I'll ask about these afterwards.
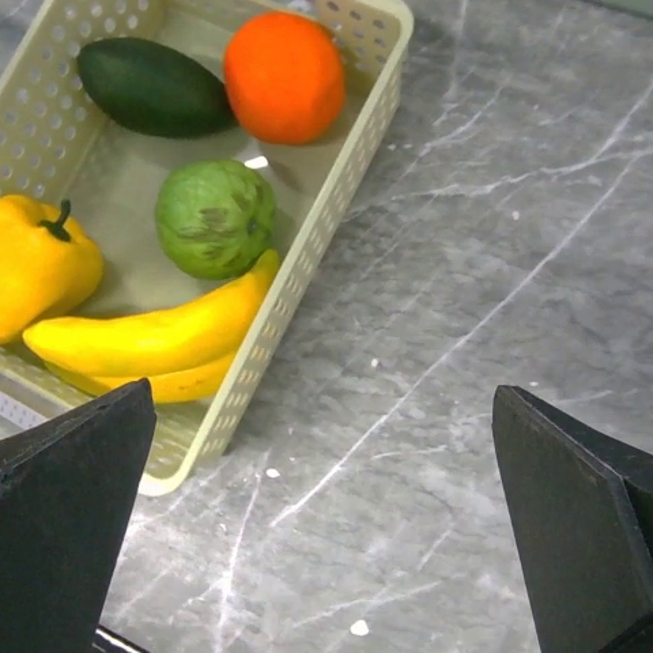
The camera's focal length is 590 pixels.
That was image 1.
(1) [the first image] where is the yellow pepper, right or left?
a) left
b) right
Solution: a
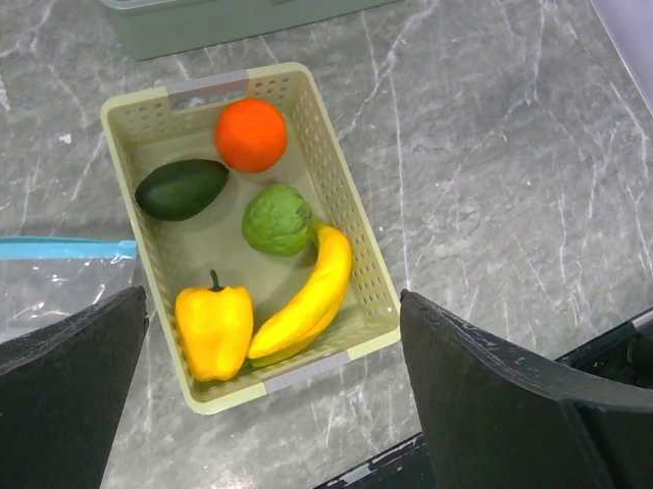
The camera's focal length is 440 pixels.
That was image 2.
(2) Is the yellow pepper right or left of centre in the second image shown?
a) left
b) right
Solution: a
